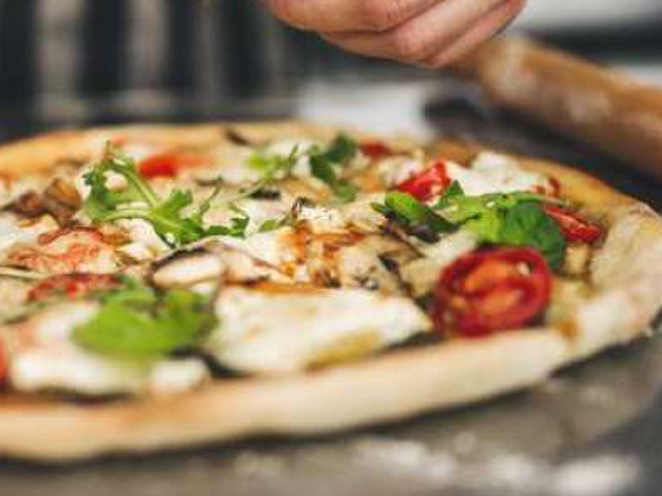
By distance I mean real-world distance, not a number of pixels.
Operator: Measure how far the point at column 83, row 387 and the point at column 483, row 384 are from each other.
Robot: It's about 4.1 inches.
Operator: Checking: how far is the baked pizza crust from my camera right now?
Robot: The depth is 18.1 inches.
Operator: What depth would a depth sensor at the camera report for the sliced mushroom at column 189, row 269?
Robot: I'd estimate 21.2 inches.
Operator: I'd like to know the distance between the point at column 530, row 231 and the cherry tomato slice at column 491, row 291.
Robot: It's about 2.0 inches.
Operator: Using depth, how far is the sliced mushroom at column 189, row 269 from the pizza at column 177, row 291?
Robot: Somewhere around 0.7 inches.
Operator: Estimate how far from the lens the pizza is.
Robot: Its depth is about 20.5 inches.
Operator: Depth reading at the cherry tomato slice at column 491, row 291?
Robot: The camera is 20.3 inches from the cherry tomato slice at column 491, row 291.
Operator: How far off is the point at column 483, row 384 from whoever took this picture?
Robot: Somewhere near 18.7 inches.
